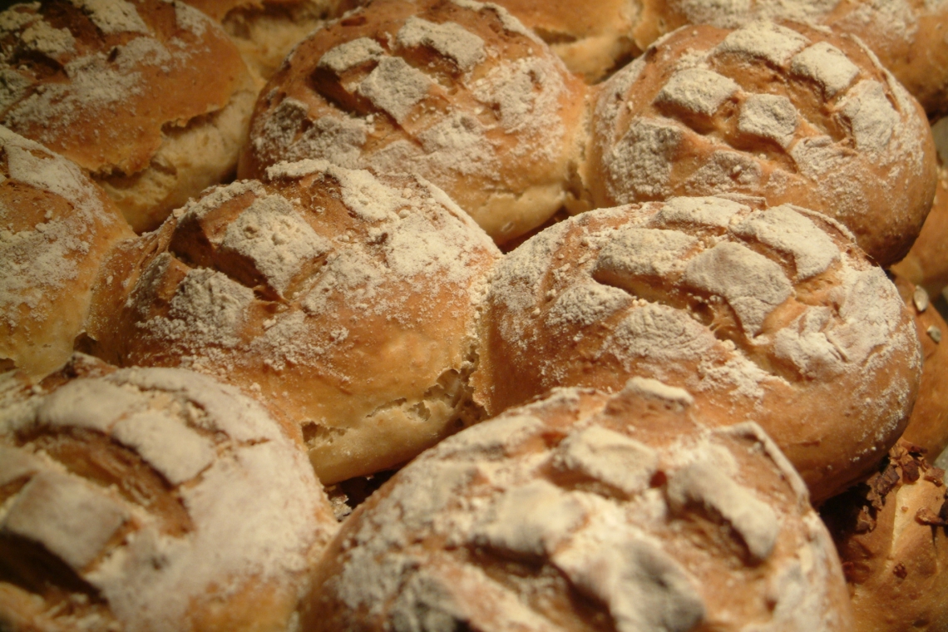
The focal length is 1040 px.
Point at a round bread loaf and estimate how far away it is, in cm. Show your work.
Pixel: (713, 326)
Edges: (493, 280), (918, 364)
Span in the image = √((918 - 493)² + (364 - 280)²) = 433 px
Actual span ≈ 18.0 cm
Distance from the camera = focal length · actual span / span in the image = 1040 · 18.0 / 433 = 43.2 cm
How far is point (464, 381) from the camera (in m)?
0.48
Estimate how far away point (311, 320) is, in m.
0.45
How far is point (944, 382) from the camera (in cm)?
56.9
